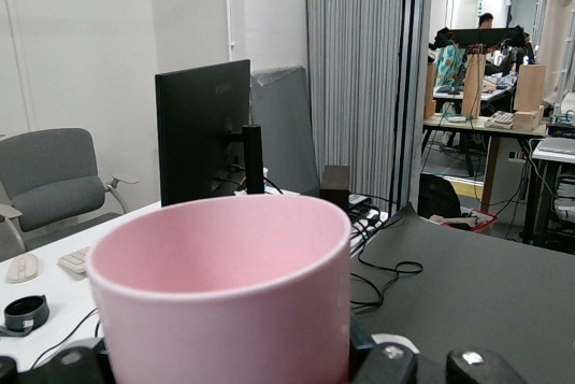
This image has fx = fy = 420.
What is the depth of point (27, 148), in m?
1.896
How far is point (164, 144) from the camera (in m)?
0.688
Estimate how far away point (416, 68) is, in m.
1.105
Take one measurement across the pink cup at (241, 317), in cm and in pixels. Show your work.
Actual size ~ 6.0 cm
Edge pixels: (104, 338), (350, 301)
Size in pixels = sqrt((350 - 104)**2 + (338 - 301)**2) = 249 px
